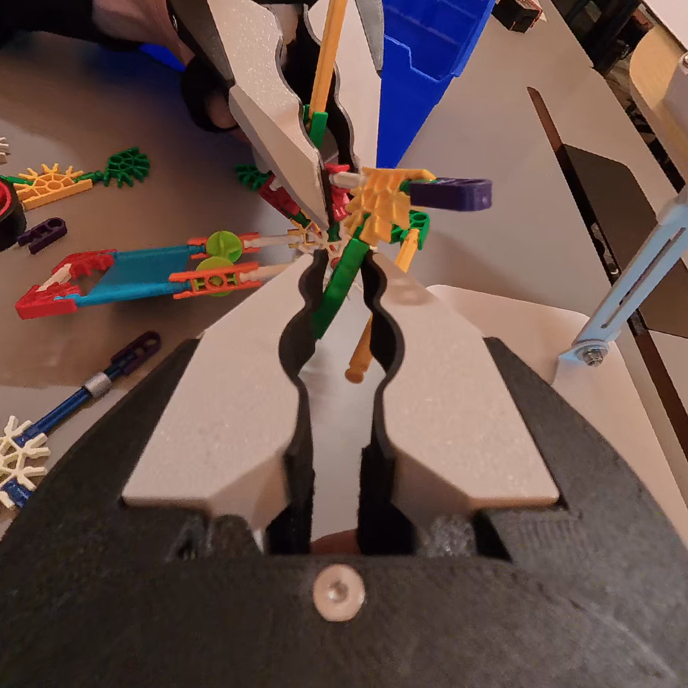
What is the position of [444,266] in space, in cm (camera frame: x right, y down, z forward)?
(7.5, -5.9, 31.5)

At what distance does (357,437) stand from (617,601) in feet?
0.58

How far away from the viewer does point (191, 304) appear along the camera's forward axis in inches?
9.33

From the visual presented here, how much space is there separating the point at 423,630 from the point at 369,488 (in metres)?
0.17

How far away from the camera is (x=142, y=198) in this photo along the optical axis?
0.26 meters

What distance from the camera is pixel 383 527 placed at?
213mm

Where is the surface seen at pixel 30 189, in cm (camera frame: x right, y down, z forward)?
(-17.5, -8.7, 23.2)

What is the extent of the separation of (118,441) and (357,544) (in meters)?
0.16

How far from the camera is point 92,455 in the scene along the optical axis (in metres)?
0.07

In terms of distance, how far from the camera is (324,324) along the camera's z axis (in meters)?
0.14

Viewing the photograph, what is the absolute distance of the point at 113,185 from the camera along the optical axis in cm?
25.7

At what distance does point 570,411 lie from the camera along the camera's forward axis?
0.08 meters

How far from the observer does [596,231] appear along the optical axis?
41.4 cm

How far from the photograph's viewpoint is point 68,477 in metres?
0.07

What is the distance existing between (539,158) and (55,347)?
46.8 centimetres

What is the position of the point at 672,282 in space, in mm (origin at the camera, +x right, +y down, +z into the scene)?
(310, -60, 401)
